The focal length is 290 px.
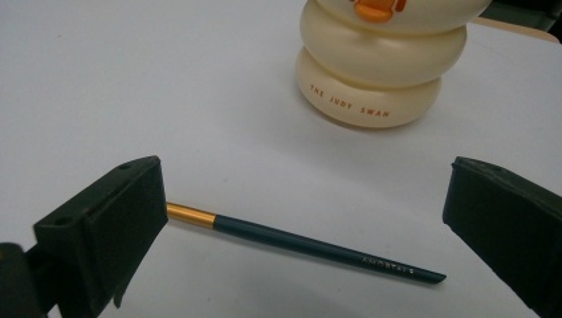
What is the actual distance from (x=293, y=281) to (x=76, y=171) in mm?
134

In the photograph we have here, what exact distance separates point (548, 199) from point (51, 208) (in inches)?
7.70

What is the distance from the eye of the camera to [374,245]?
0.141 metres

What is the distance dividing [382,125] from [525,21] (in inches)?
61.84

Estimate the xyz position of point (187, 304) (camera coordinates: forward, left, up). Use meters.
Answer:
(0.120, 0.039, -0.061)

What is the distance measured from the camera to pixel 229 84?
22.6cm

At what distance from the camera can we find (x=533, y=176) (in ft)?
0.581

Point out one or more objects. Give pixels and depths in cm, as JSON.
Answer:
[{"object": "slim dark-green brush", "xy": [312, 243], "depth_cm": 13.4}]

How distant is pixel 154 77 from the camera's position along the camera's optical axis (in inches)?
8.93

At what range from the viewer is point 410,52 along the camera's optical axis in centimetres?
15.0

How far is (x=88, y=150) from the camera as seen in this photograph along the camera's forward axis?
172 millimetres

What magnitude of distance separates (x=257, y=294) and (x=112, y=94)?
176 mm

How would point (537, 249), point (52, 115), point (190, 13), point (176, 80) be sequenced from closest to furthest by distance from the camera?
point (537, 249), point (52, 115), point (176, 80), point (190, 13)

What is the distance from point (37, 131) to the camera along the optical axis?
0.180 metres

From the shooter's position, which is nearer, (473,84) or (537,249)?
(537,249)

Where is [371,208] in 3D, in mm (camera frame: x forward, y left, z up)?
(156, -49, -27)

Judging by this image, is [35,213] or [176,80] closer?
[35,213]

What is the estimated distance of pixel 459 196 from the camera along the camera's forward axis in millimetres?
84
